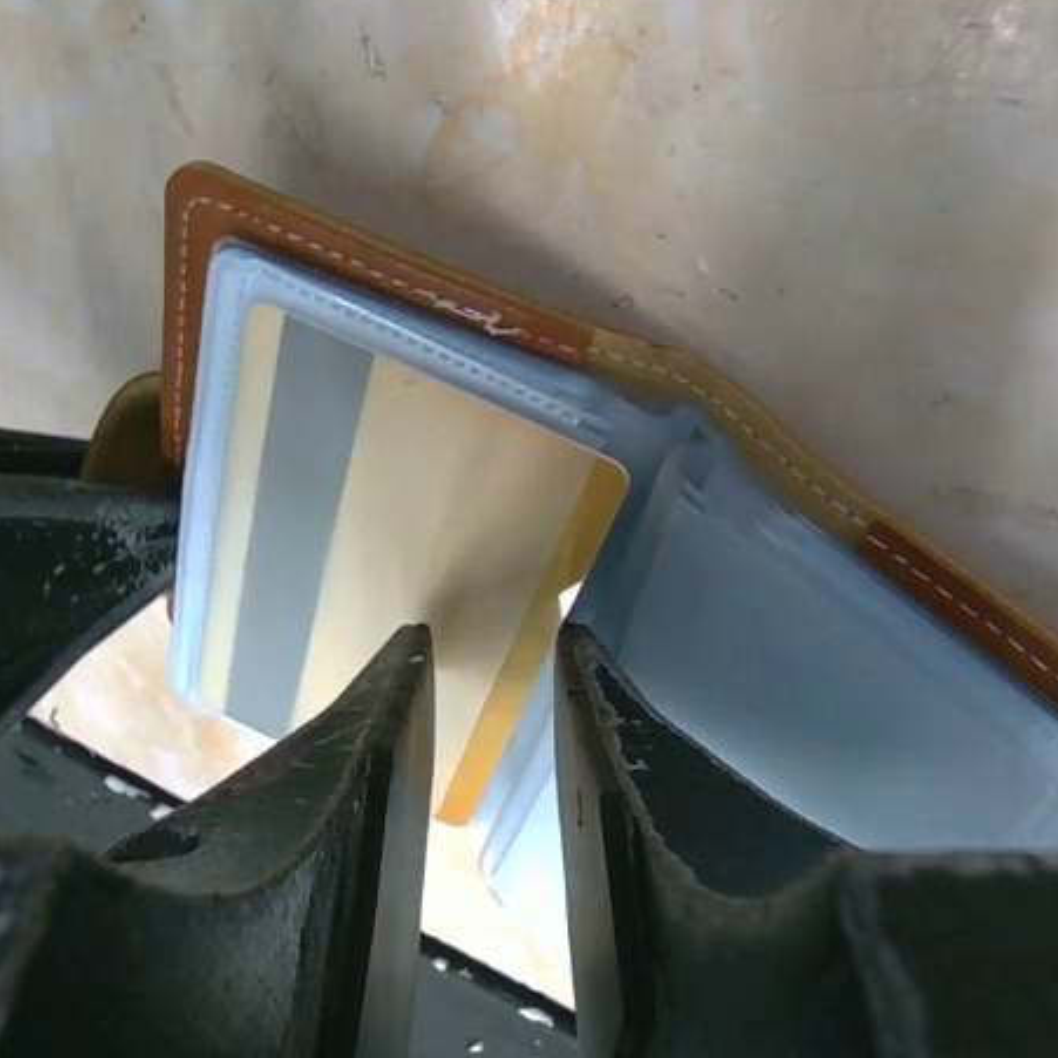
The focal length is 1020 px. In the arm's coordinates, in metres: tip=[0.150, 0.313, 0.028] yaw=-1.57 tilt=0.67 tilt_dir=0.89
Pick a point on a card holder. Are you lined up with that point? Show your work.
Card holder: pixel (815, 646)
Spot straight below the gripper: (494, 641)
Gap right in the image ≈ 0.045 m
Gap up in the image ≈ 0.014 m
Image right, in the arm's axes = (cos(yaw), sin(yaw)) = (cos(-1.57), sin(-1.57)) = (0.001, -1.000)
Image up, in the arm's axes = (-sin(yaw), cos(yaw)) = (1.000, 0.001)
Move = gap right × image right + gap up × image up = 0.045 × (0.001, -1.000) + 0.014 × (1.000, 0.001) = (0.014, -0.045) m
Target = tip + move = (0.150, 0.313) + (0.014, -0.045) = (0.164, 0.268) m
Distance to move = √(0.014² + (-0.045)²) = 0.047 m
Lined up (within 0.02 m)? 0.047 ≥ 0.02, so no
